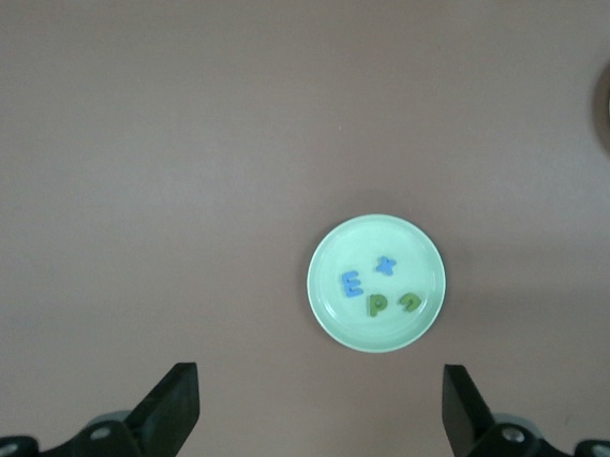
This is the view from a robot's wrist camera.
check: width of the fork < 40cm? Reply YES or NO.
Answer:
not visible
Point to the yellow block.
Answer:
not in this picture
